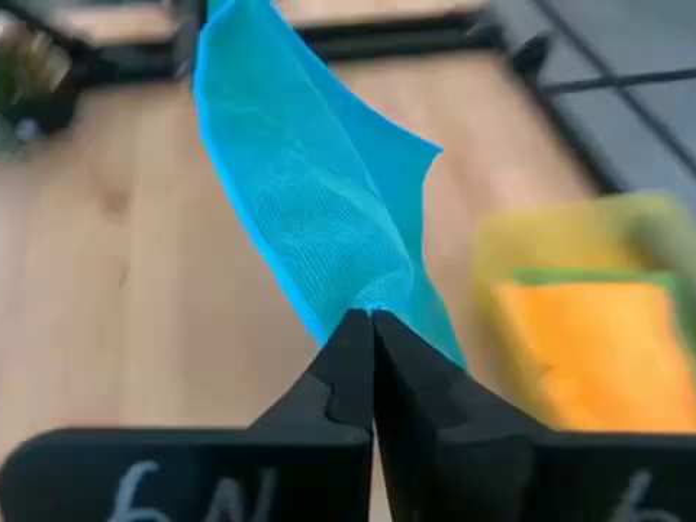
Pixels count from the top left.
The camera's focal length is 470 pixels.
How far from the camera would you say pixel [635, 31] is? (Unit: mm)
2315 millimetres
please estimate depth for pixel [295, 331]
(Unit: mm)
399 millimetres
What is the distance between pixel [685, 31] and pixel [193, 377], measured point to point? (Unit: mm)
2907 millimetres
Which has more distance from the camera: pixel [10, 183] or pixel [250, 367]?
Pixel [10, 183]
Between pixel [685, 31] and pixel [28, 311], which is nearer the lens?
Pixel [28, 311]
